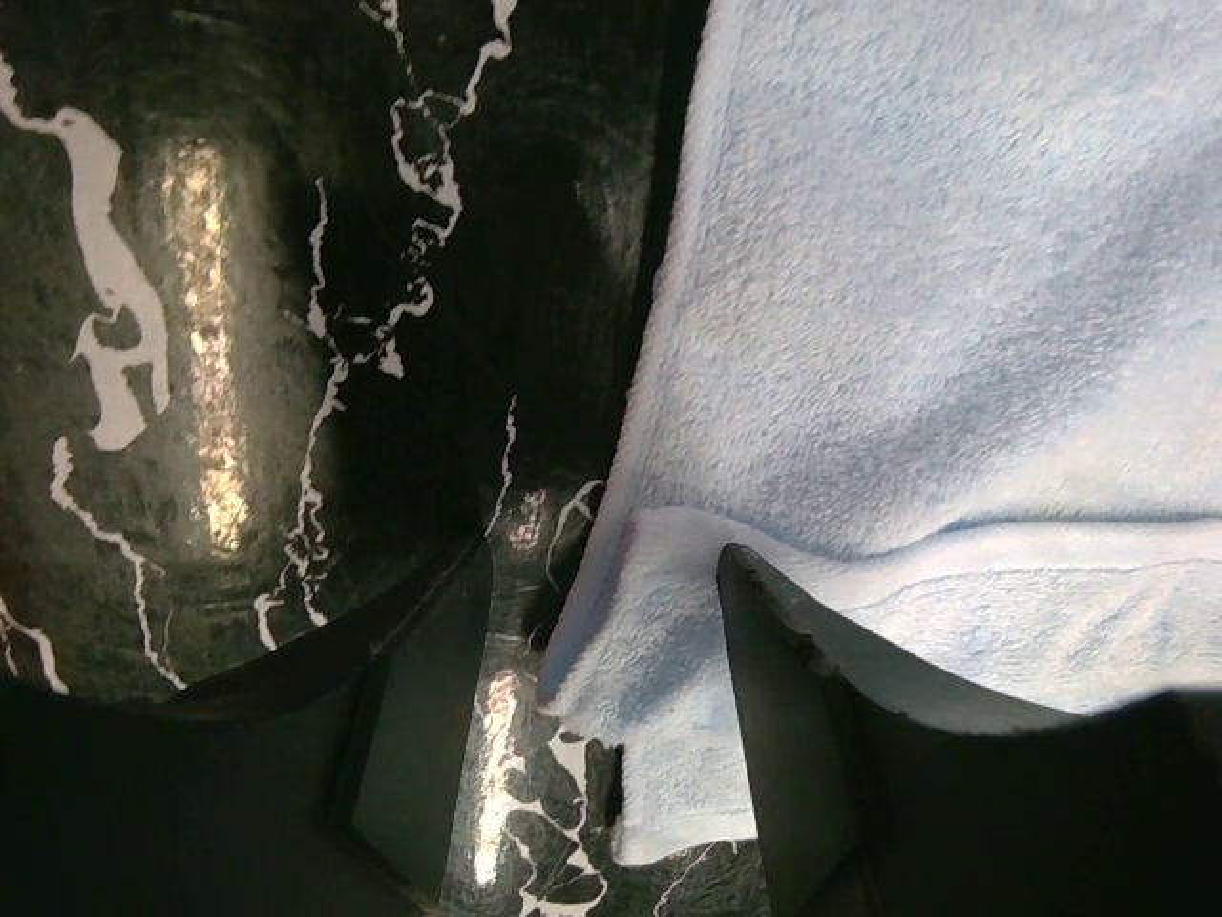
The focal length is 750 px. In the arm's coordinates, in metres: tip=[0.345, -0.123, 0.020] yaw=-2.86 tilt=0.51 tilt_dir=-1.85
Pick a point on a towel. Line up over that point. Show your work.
Towel: pixel (927, 381)
Going straight down, the gripper lands at: (600, 553)
Gap right in the image: about 0.065 m
Gap up in the image: about 0.034 m
Image right, in the arm's axes = (cos(yaw), sin(yaw)) = (cos(-2.86), sin(-2.86)) = (-0.961, -0.278)
Image up, in the arm's axes = (-sin(yaw), cos(yaw)) = (0.278, -0.961)
Move = gap right * image right + gap up * image up = 0.065 * (-0.961, -0.278) + 0.034 * (0.278, -0.961) = (-0.053, -0.051) m
New position = tip + move = (0.345, -0.123) + (-0.053, -0.051) = (0.292, -0.174) m
Length of the move = sqrt((-0.053)^2 + (-0.051)^2) = 0.074 m
Lined up before the move (within 0.02 m)? 0.074 >= 0.02, so no
